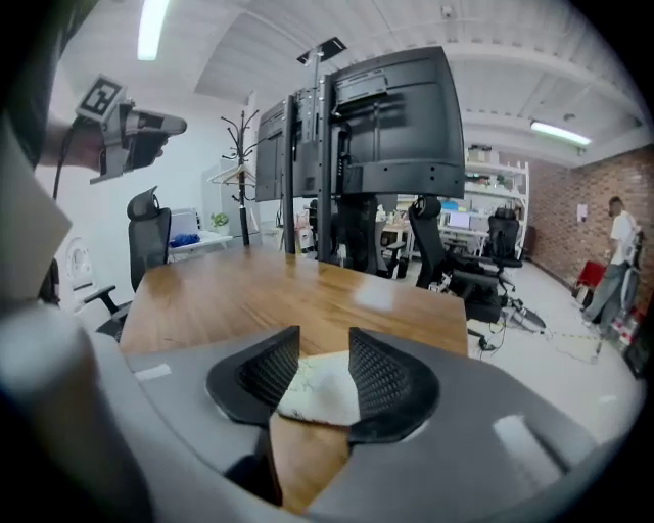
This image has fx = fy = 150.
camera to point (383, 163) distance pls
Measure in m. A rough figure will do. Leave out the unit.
0.45
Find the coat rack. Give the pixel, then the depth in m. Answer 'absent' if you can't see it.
(241, 174), 0.90 metres
